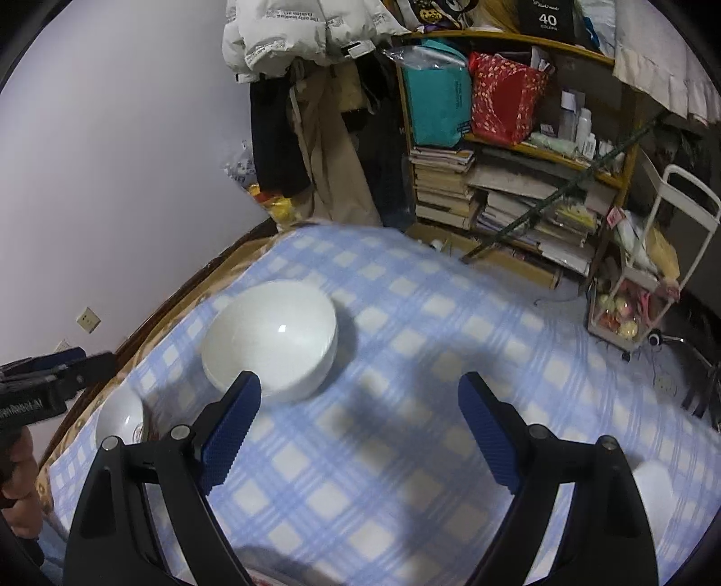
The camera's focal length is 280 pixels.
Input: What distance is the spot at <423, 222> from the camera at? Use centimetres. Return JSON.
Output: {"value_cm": 96.9}
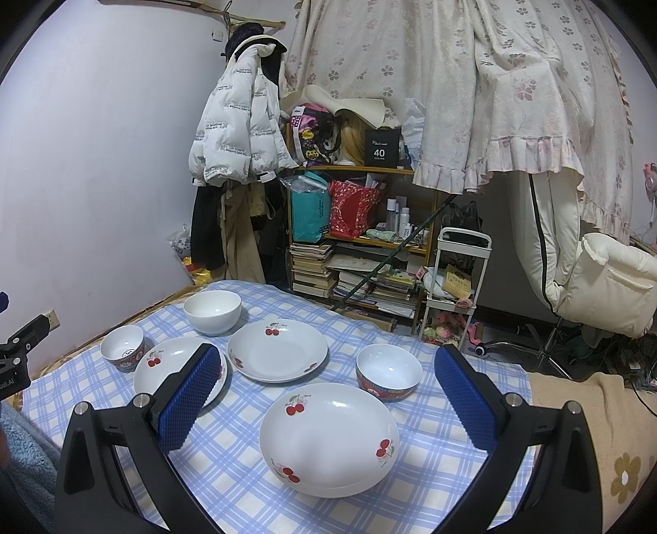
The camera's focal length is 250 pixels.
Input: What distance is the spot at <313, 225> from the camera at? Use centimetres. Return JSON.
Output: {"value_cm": 114.7}
